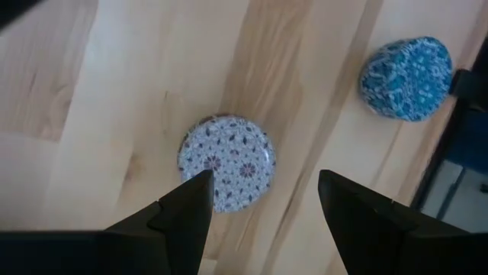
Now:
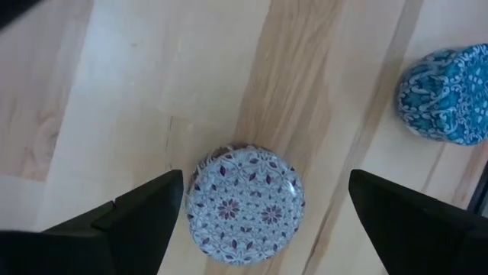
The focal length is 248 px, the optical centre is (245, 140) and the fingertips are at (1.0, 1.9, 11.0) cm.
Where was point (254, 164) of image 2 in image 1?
[233, 127]
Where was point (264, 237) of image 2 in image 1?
[241, 189]
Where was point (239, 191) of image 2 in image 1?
[221, 149]
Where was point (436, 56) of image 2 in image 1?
[390, 46]
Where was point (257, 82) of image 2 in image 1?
[240, 62]
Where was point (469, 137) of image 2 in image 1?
[413, 115]
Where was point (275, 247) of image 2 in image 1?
[250, 198]
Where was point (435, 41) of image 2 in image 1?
[394, 33]
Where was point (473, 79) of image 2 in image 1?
[417, 66]
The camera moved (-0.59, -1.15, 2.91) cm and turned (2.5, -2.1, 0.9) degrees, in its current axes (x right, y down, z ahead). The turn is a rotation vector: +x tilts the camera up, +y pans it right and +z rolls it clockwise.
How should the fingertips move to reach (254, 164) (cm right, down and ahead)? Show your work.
In image 1: (233, 127)
Lens distortion: small
With the camera's turn undone = (233, 127) rotated by (-2.5, 2.1, -0.9) degrees = (242, 138)
Shift in y = 138 - 164 = -26 px
Pixels from centre = 138 - 140 = -2 px
Depth = (focal length · move down - pixels from centre · move ahead) / shift = (248 · (-1.15) - (-2) · 2.91) / (-26) = (-285.2 - (-5.82)) / (-26) = -279.38 / (-26) = 10.7 cm
Right of the camera = (x - centre x) · depth / focal length = (254 - 245) · 10.7 / 248 = 0.4 cm
Down from the camera = (y - centre y) · depth / focal length = (164 - 140) · 10.7 / 248 = 1.0 cm
Offset = (right, down, depth) - fingertips = (0.4, 1.0, 10.7) - (1.0, 1.9, 11.0) = (-0.6, -0.9, -0.3) cm
Is that point where the fingertips would close? yes
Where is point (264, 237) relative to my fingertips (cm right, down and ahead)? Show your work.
In image 1: (241, 189)
Lens distortion: small
With the camera's turn undone = (241, 189) rotated by (-2.5, 2.1, -0.9) degrees = (251, 200)
Shift in y = 200 - 237 = -37 px
Pixels from centre = 200 - 140 = 60 px
Depth = (focal length · move down - pixels from centre · move ahead) / shift = (248 · (-1.15) - 60 · 2.91) / (-37) = (-285.2 - 174.6) / (-37) = -459.8 / (-37) = 12.4 cm
Right of the camera = (x - centre x) · depth / focal length = (264 - 245) · 12.4 / 248 = 0.9 cm
Down from the camera = (y - centre y) · depth / focal length = (237 - 140) · 12.4 / 248 = 4.8 cm
Offset = (right, down, depth) - fingertips = (0.9, 4.8, 12.4) - (1.0, 1.9, 11.0) = (-0.1, 2.9, 1.4) cm
Is that point where the fingertips would close? no
